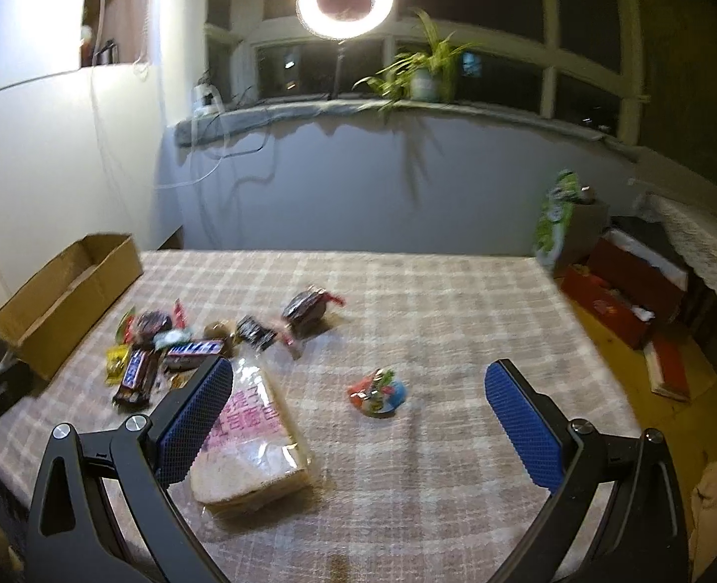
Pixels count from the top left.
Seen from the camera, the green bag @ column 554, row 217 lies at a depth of 745 mm.
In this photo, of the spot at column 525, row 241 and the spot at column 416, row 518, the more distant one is the spot at column 525, row 241.
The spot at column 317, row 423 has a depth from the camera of 225 mm.
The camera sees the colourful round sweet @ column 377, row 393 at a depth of 234 mm.
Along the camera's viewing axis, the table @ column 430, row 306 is 342 mm out.
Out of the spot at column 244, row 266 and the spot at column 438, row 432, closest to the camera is the spot at column 438, row 432.
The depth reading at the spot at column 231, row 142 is 706 mm.
